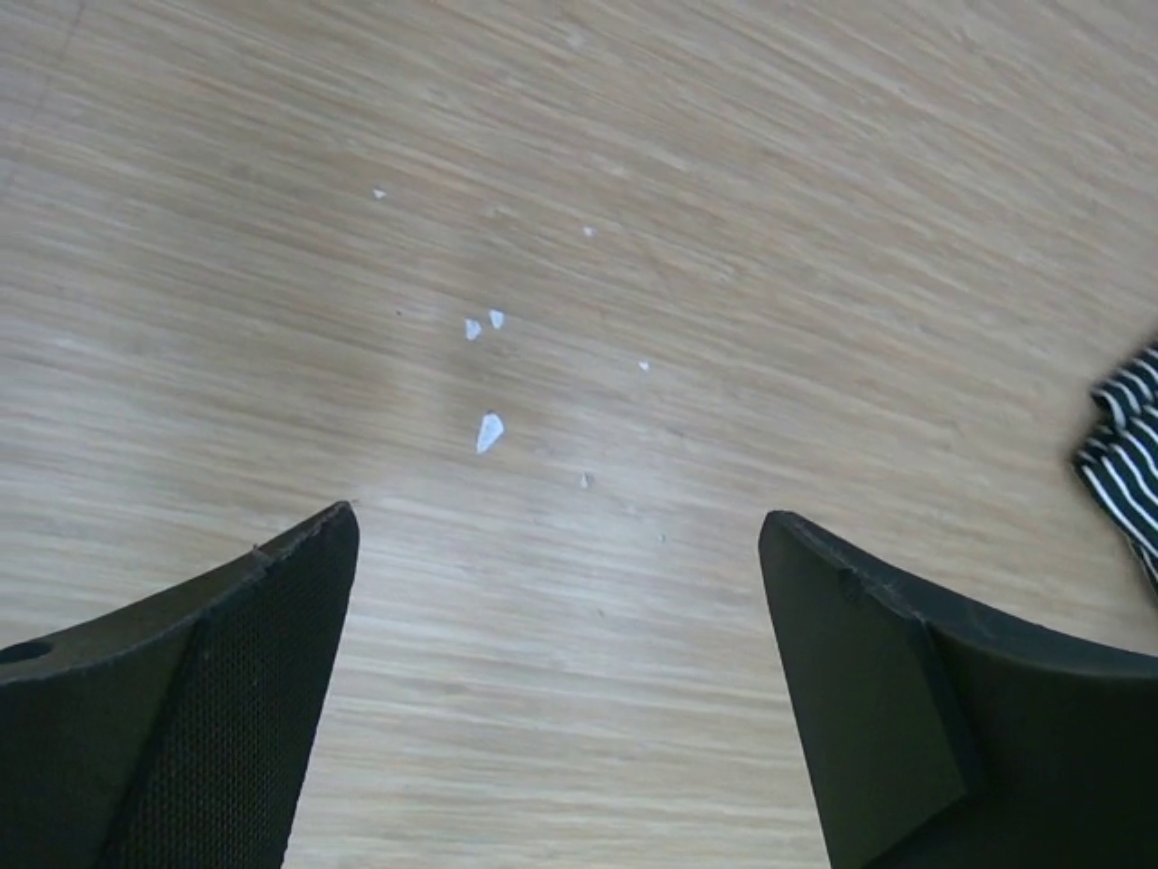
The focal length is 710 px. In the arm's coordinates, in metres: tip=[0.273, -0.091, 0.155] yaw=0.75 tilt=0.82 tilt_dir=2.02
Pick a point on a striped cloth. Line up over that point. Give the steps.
Striped cloth: pixel (1115, 462)
Spot straight below the gripper: (460, 447)
Offset right in the picture ≈ 0.353 m
Offset up in the picture ≈ -0.019 m
Picture right, in the arm's axes = (cos(yaw), sin(yaw)) = (cos(0.75), sin(0.75)) = (0.732, 0.682)
Picture up, in the arm's axes = (-sin(yaw), cos(yaw)) = (-0.682, 0.732)
Move = offset right · picture right + offset up · picture up = 0.353 · (0.732, 0.682) + (-0.019) · (-0.682, 0.732) = (0.271, 0.227) m
Goal = tip + move = (0.273, -0.091) + (0.271, 0.227) = (0.544, 0.136) m
Distance to move = √(0.271² + 0.227²) = 0.354 m
Already lined up (within 0.02 m)? 0.354 ≥ 0.02, so no
